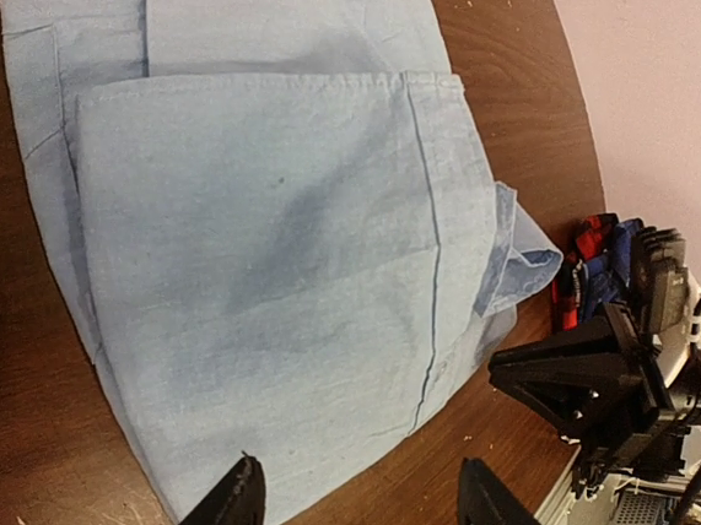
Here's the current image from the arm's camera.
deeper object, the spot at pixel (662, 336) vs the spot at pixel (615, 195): the spot at pixel (615, 195)
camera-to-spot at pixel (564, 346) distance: 22 cm
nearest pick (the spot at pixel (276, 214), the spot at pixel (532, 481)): the spot at pixel (276, 214)
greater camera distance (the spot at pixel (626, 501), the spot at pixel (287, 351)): the spot at pixel (626, 501)
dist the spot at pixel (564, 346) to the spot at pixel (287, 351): 17 cm
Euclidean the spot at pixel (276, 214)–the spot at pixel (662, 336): 22 cm
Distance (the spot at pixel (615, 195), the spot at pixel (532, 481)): 49 cm
